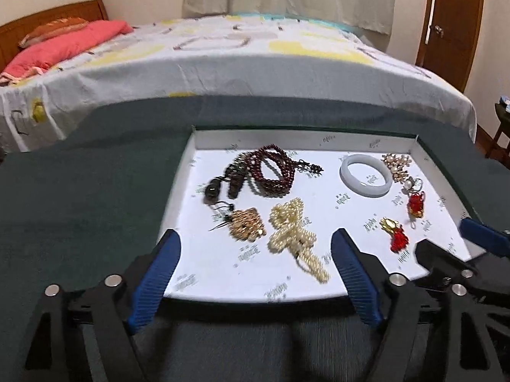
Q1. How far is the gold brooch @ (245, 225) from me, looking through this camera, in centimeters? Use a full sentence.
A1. The range from the camera to the gold brooch @ (245, 225) is 20.7 centimeters.

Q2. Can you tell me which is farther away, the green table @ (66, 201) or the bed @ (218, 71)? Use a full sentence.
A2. In this photo, of the green table @ (66, 201) and the bed @ (218, 71), the more distant one is the bed.

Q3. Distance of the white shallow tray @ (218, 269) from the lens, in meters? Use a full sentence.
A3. Seen from the camera, the white shallow tray @ (218, 269) lies at a depth of 0.181 meters.

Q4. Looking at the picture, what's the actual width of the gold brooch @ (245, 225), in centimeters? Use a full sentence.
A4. A gripper closing on the gold brooch @ (245, 225) needs an opening of about 3.1 centimeters.

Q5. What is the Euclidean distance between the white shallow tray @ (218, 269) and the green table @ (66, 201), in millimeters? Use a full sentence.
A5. The distance from the white shallow tray @ (218, 269) to the green table @ (66, 201) is 218 millimeters.

